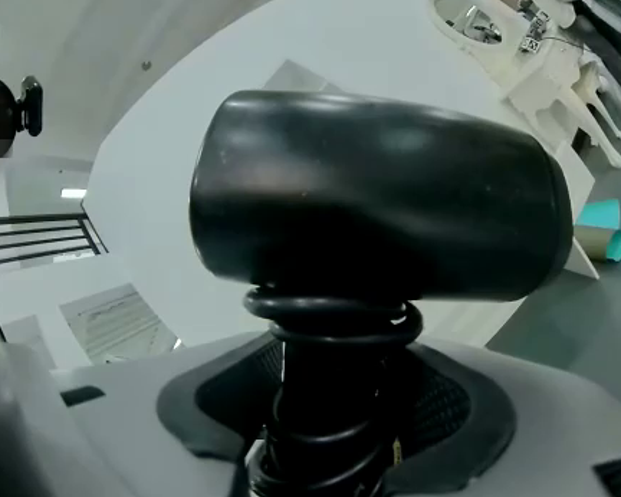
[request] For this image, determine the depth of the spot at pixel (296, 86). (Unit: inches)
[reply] The z-distance from the camera to the spot at pixel (296, 86) is 46.6 in.
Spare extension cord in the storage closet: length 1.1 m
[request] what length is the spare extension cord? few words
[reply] 1.1 m
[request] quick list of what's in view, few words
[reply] black cylinder, coiled black cable, railing, white surface, teal item
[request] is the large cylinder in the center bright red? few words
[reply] No, it's black
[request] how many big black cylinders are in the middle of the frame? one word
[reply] One
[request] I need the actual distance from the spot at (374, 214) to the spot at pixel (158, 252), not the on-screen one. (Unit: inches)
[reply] The distance of the spot at (374, 214) from the spot at pixel (158, 252) is about 82.9 in.
